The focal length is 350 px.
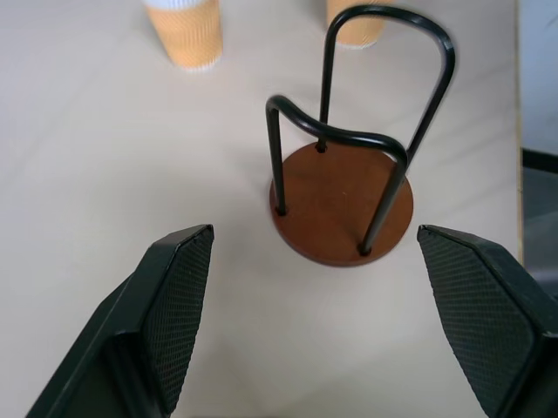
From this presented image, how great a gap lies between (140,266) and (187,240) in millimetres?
15

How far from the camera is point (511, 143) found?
27.7 cm

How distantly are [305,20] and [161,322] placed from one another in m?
0.375

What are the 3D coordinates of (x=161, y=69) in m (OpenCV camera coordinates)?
(-0.117, -0.142, 0.341)

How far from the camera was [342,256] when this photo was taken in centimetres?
23.2

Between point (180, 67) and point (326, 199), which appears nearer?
point (326, 199)

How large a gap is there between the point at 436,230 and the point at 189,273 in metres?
0.067

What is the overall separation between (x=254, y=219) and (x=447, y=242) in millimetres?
181

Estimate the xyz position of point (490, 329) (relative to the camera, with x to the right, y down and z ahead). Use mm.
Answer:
(43, 25, 70)

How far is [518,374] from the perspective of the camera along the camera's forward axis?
0.205 ft

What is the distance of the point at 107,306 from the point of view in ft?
0.209

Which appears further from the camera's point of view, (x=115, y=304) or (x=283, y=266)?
(x=283, y=266)

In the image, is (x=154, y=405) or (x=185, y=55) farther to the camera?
(x=185, y=55)

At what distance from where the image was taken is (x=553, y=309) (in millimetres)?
61

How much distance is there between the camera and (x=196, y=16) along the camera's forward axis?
11.25 inches

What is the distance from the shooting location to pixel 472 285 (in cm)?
7.6

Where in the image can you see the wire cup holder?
(344,196)

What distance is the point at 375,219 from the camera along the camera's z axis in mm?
184
